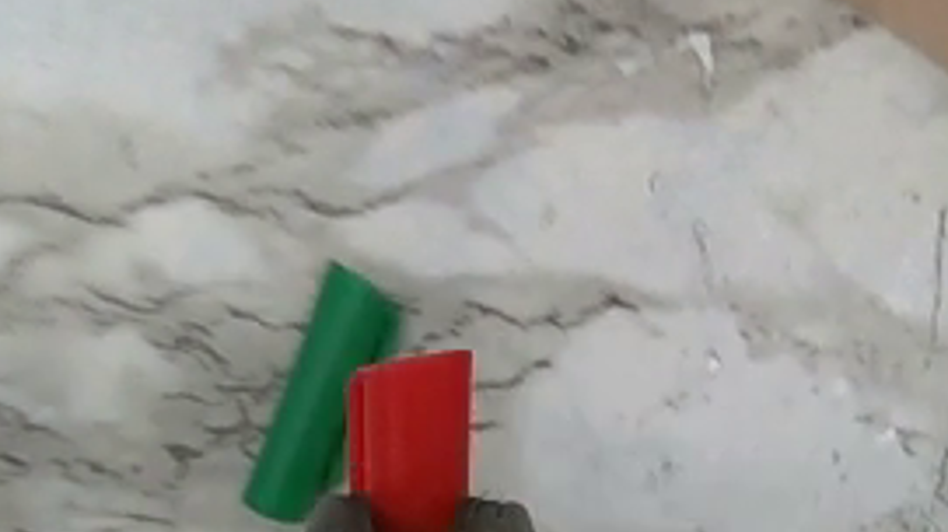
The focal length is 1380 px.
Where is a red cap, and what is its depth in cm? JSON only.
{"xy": [411, 428], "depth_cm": 14.4}
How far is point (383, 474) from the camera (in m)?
0.145
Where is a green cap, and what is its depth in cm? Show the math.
Pixel: (316, 390)
Edge pixels: (282, 520), (369, 280)
Size in pixels = √((369 - 282)² + (520 - 280)²) = 255 px
Actual size ≈ 4.1 cm
Depth = focal length × actual size / size in pixels = 1380 × 4.1 / 255 = 22.2 cm
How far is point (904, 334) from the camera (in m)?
0.225
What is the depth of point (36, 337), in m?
0.231
